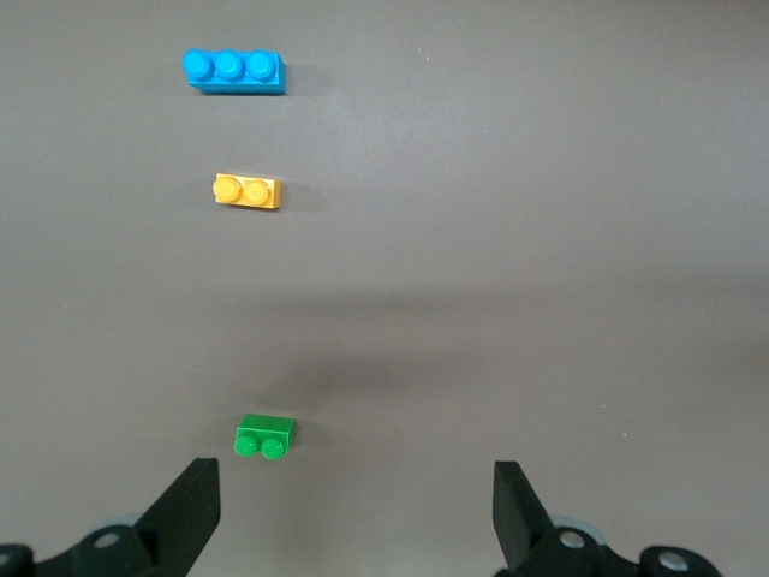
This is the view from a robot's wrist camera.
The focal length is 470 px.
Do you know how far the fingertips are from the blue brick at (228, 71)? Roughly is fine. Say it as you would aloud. forty-four centimetres
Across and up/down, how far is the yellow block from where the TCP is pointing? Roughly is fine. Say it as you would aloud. left fifteen centimetres, up fourteen centimetres
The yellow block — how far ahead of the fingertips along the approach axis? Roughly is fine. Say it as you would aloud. thirty-five centimetres
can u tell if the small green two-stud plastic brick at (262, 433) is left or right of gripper left
